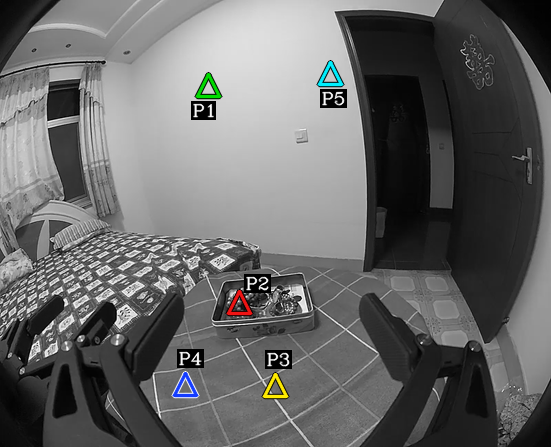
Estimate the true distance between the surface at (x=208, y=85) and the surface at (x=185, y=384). 201.1 centimeters.
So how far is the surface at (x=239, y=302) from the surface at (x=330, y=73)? 151.7 centimeters.
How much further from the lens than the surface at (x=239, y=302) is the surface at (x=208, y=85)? 102.7 centimeters.
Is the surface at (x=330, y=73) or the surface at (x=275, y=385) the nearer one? The surface at (x=275, y=385).
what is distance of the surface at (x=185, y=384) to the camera 27.4 centimeters.
